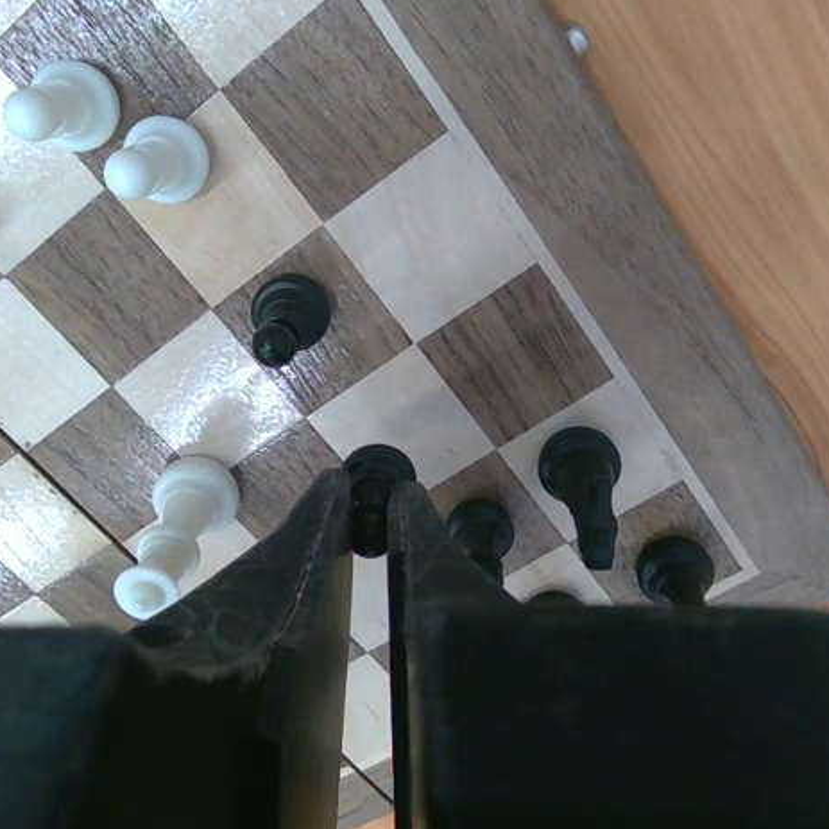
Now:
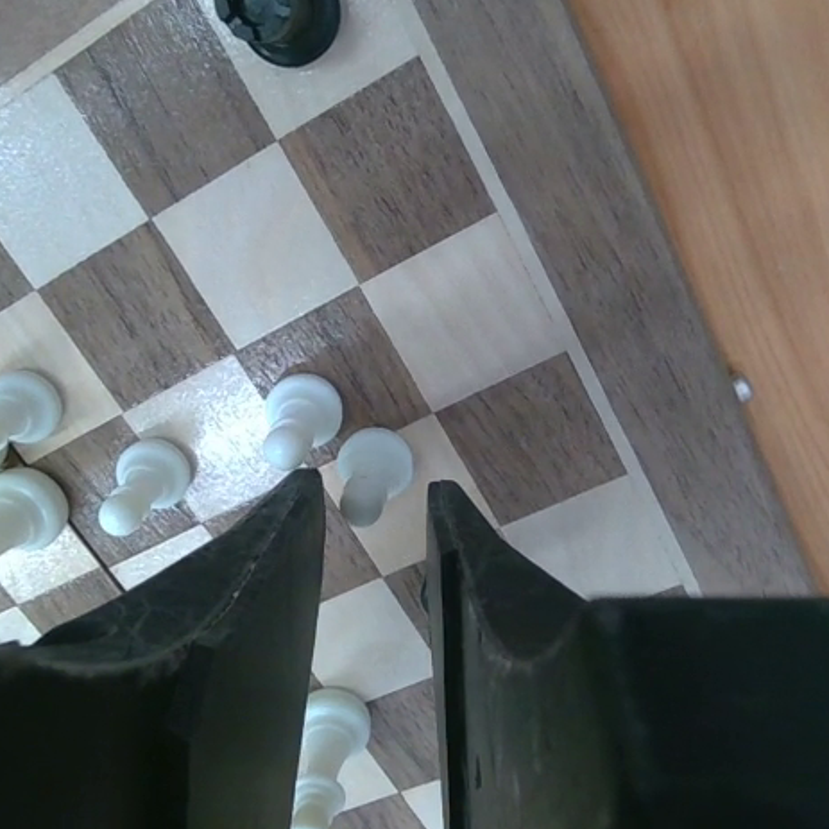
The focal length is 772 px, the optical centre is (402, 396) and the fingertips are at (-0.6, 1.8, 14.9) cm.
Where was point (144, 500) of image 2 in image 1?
out of view
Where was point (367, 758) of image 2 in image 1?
[236, 527]
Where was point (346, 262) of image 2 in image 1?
out of view
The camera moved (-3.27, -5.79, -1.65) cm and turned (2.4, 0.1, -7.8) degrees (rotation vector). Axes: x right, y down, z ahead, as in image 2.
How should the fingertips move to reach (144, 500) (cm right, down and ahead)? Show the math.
In image 1: out of view, so can't triangulate
Estimated depth ≈ 15.5 cm
Right of the camera = (x − centre x) × depth ÷ focal length = (144 − 402) × 15.5 ÷ 772 = -5.2 cm
Down from the camera = (y − centre y) × depth ÷ focal length = (500 − 396) × 15.5 ÷ 772 = 2.1 cm
Offset = (right, down, depth) − fingertips = (-5.2, 2.1, 15.5) − (-0.6, 1.8, 14.9) = (-4.6, 0.3, 0.6) cm
Would closing now pinch that exact spot? maybe
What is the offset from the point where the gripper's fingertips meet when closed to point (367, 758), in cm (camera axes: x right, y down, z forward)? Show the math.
In image 1: (236, 527)
Lens distortion: small
With the camera's turn undone = (236, 527) rotated by (-2.4, -0.1, 7.8) degrees = (215, 536)
Disparity in y = 536 − 758 = -222 px
Pixels from centre = 536 − 396 = 140 px
Depth = (focal length × move down − pixels from centre × move ahead) ÷ disparity = (772 × (-5.79) − 140 × (-1.65)) ÷ (-222) = (-4469.88 − (-231)) ÷ (-222) = -4238.88 ÷ (-222) = 19.1 cm
Right of the camera = (x − centre x) × depth ÷ focal length = (367 − 402) × 19.1 ÷ 772 = -0.9 cm
Down from the camera = (y − centre y) × depth ÷ focal length = (758 − 396) × 19.1 ÷ 772 = 9.0 cm
Offset = (right, down, depth) − fingertips = (-0.9, 9.0, 19.1) − (-0.6, 1.8, 14.9) = (-0.3, 7.2, 4.2) cm
Would closing now pinch that exact spot? no
